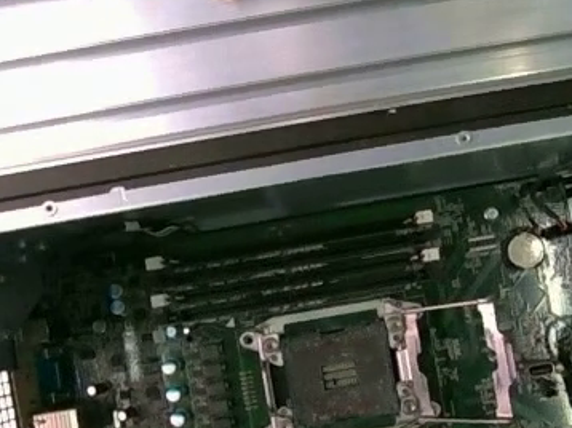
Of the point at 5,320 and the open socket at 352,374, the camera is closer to the point at 5,320.
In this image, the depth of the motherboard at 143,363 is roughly 36cm.
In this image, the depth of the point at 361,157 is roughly 21cm.
